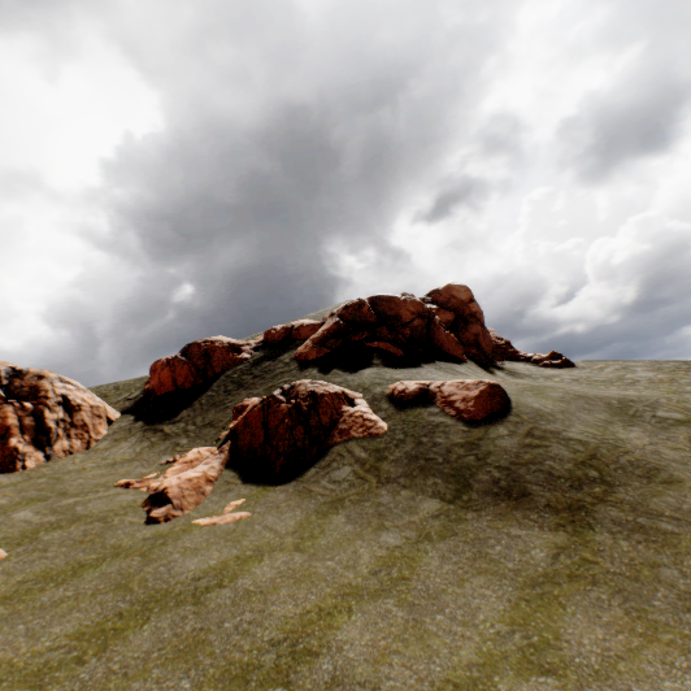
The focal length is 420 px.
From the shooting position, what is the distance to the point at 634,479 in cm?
1311

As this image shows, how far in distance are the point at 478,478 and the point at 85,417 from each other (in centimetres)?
2172

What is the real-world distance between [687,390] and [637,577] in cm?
2283

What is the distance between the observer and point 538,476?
13.5 m

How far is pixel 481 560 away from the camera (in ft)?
35.2

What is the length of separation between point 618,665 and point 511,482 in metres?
5.89

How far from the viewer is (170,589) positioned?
9992mm

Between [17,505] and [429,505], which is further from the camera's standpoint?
[17,505]

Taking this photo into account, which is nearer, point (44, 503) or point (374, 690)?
point (374, 690)

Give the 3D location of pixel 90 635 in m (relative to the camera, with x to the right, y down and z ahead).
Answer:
(-5.21, 5.90, 8.49)

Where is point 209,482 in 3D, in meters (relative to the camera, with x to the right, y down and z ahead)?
(-5.30, 5.31, 16.14)

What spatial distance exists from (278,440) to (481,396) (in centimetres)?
853

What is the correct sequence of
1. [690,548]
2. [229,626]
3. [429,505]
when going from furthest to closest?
1. [429,505]
2. [690,548]
3. [229,626]

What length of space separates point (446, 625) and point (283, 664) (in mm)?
3212

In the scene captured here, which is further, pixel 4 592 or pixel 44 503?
pixel 44 503

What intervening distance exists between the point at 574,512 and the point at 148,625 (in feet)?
35.6

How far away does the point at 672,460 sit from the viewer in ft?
46.4

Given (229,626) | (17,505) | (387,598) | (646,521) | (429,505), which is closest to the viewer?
(229,626)

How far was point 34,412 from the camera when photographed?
21.0 m

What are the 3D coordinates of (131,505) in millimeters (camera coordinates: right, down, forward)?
(-7801, 5829, 14999)

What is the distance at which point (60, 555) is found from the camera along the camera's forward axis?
11.5 meters

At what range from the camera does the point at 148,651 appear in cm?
812

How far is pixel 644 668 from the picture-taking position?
7.55 metres
